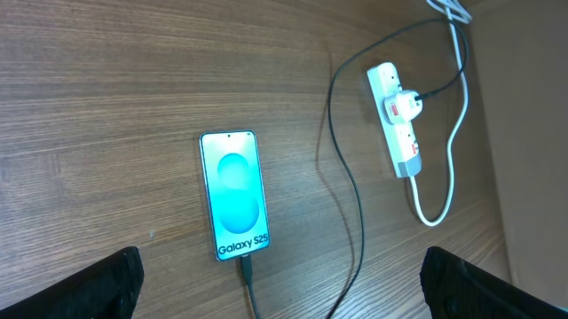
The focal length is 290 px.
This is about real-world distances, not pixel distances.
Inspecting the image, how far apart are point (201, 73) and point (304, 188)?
20.0cm

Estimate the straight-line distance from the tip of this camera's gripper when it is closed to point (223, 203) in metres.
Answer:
0.242

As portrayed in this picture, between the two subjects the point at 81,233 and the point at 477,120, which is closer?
the point at 81,233

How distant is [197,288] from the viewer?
0.308 metres

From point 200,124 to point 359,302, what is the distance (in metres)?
0.354

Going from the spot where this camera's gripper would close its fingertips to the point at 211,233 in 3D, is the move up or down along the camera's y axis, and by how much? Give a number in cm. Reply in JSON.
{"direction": "down", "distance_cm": 4.8}

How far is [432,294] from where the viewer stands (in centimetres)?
8.9

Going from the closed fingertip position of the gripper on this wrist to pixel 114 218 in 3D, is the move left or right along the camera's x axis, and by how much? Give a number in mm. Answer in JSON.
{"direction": "left", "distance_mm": 161}

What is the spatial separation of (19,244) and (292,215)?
27.4 cm

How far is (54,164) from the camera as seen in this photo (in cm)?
25.1

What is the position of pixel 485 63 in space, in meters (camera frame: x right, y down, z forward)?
(0.532, -0.257, 0.752)

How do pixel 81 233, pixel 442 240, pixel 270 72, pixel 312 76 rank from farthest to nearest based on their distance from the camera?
pixel 442 240 → pixel 312 76 → pixel 270 72 → pixel 81 233

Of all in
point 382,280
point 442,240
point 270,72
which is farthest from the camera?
point 442,240

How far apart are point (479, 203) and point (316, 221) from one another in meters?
0.521

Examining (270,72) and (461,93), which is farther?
(461,93)

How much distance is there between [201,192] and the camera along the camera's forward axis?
1.052ft

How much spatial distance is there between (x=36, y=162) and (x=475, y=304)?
315 mm

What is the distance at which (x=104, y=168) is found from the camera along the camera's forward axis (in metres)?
0.272

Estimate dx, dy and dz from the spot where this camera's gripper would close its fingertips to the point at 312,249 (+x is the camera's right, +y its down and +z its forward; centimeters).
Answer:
(4.0, 9.0, 30.4)

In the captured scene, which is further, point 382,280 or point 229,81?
point 382,280

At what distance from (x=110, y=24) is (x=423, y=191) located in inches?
22.31

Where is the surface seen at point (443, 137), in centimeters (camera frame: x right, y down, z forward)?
(34.9, -5.0, 63.0)

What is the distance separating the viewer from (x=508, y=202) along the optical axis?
2.467ft

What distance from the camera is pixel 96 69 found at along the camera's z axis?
276 millimetres

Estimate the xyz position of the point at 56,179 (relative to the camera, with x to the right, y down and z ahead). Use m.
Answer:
(-0.201, 0.017, 0.251)

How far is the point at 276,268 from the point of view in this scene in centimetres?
36.5

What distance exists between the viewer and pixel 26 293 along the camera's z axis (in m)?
0.233
